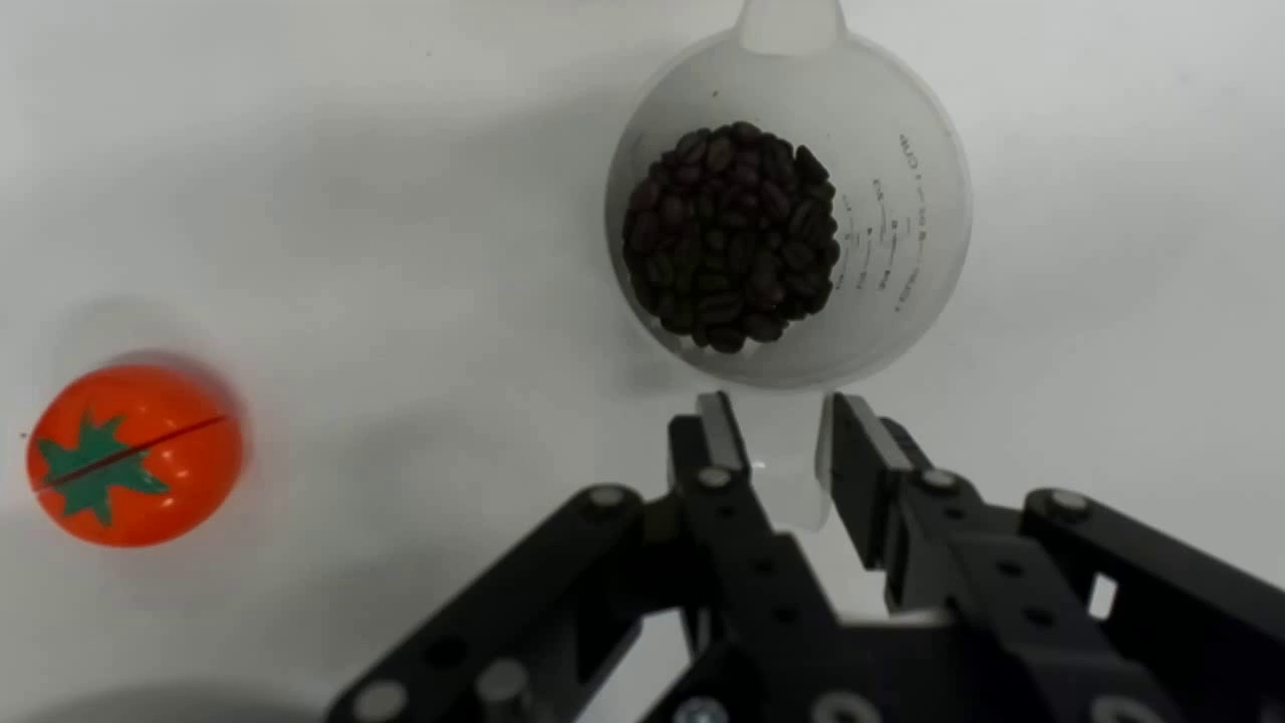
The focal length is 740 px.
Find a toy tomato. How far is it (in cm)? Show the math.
Position in the image: (136, 435)
Edges: (134, 366), (134, 545)
Apparent span = 545 − 366 = 179 px
Real span ≈ 5.9 cm
Distance from the camera = focal length × real span ÷ apparent span = 740 × 5.9 ÷ 179 = 24.4 cm
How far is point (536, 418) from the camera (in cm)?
27.6
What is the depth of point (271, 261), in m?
0.271
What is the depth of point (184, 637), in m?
0.284
